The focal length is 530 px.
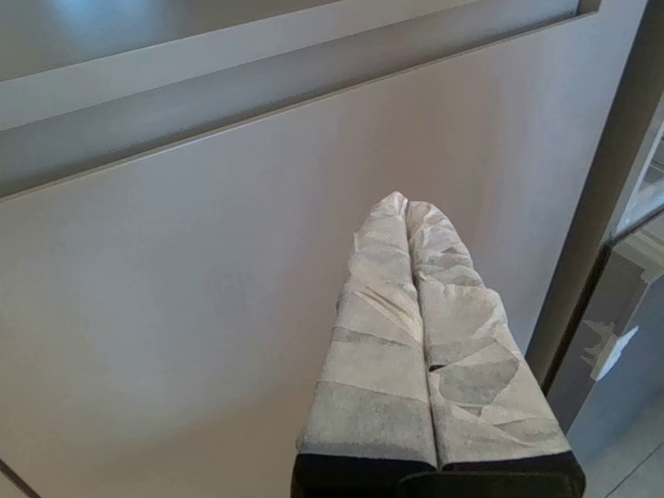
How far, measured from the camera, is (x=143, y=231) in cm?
28.0

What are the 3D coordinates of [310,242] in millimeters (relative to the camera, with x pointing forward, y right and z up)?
(355, -15, 5)

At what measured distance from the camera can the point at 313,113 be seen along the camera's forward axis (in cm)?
29.6

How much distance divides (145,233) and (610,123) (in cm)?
46.1

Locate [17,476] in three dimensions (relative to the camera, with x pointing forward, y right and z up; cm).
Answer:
(32.9, -18.9, -13.7)

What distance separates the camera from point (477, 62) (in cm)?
34.4

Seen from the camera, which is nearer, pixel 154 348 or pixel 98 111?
pixel 98 111

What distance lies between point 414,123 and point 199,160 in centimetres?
14.4

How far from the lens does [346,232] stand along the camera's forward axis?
370 millimetres

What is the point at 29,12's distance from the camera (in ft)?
0.805

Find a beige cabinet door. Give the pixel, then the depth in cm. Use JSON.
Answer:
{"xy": [164, 288], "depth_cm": 30.9}

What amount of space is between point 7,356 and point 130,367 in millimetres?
70

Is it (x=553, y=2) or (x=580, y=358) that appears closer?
(x=553, y=2)

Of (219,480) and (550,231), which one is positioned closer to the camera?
(219,480)

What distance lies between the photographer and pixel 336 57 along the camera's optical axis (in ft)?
0.965

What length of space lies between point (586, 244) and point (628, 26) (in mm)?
273

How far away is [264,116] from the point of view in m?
0.282

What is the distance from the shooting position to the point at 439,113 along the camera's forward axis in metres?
0.352
